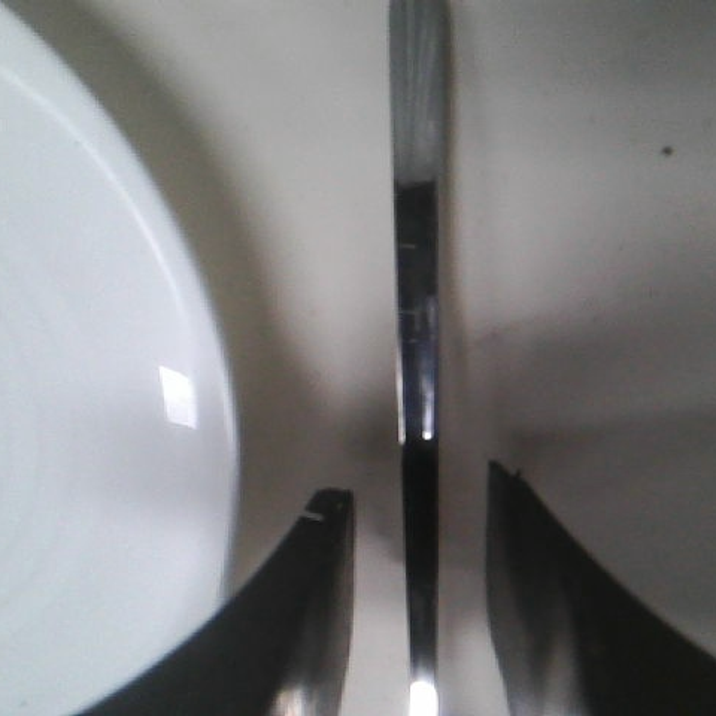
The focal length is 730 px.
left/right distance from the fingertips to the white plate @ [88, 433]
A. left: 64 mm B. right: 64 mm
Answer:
A
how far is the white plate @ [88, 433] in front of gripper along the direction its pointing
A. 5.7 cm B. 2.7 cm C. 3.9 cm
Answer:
B
